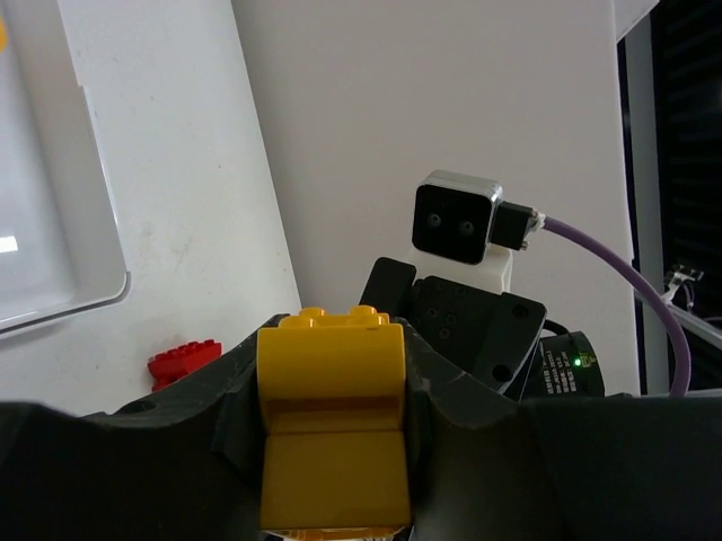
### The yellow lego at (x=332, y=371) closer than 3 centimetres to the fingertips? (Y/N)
N.

